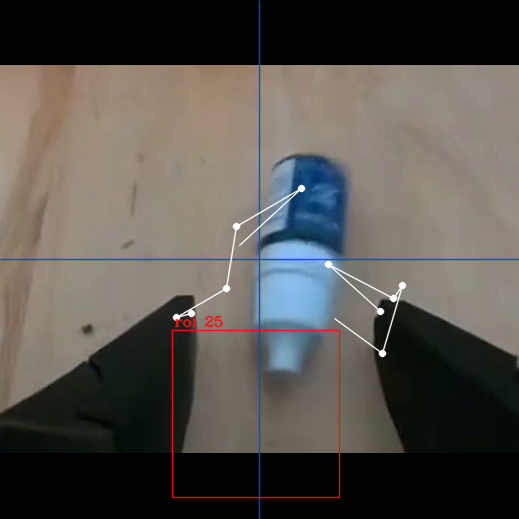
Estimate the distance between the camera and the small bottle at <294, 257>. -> 4.1 inches
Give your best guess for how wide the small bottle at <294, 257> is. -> 0.7 inches
